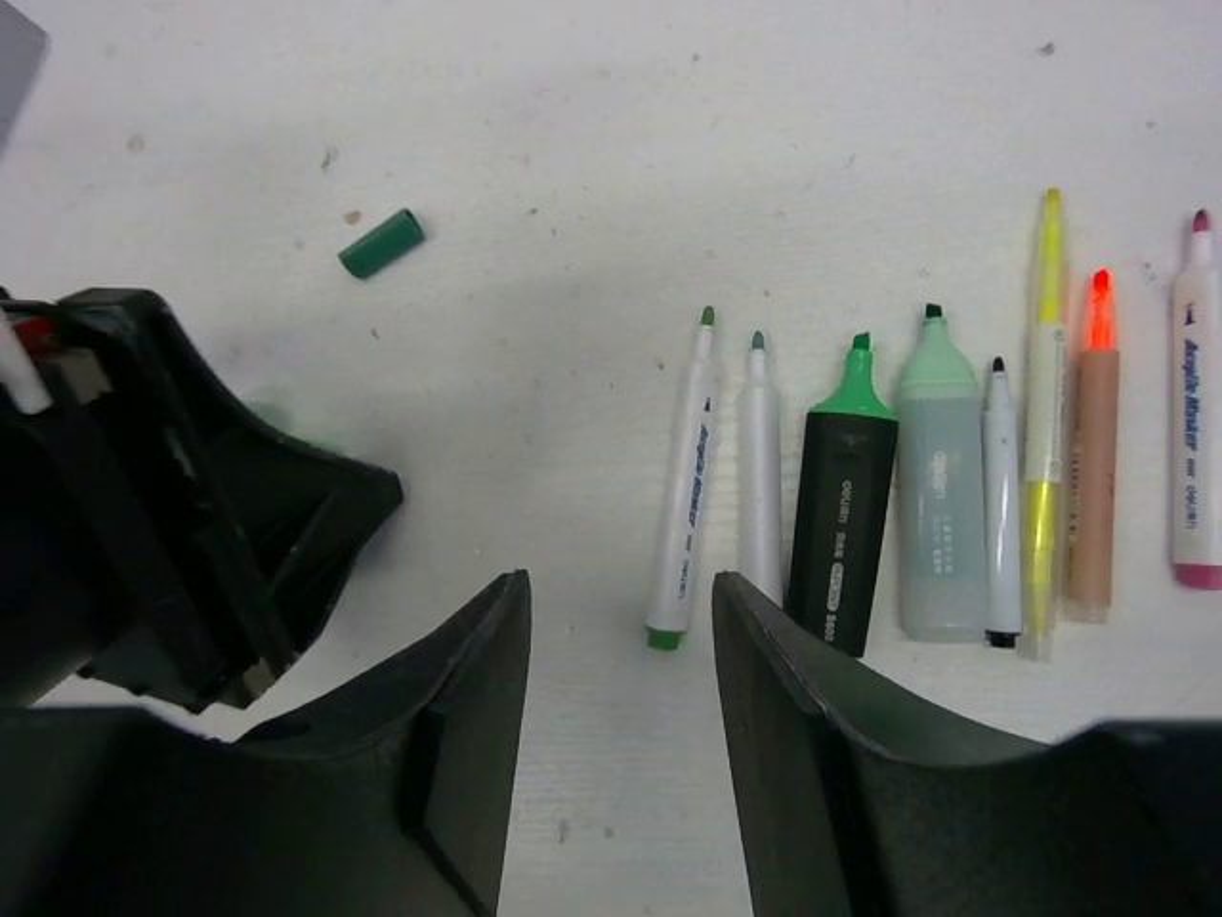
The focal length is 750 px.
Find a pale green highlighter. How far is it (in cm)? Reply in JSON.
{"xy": [940, 488], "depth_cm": 22.2}
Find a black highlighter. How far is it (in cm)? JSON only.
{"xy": [844, 505], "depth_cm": 22.5}
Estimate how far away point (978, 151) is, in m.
0.242
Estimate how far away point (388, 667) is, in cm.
9.7
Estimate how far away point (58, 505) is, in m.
0.142
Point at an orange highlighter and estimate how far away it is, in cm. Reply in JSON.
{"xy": [1093, 461], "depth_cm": 21.9}
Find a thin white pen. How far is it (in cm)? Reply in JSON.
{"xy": [1003, 505], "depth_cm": 22.2}
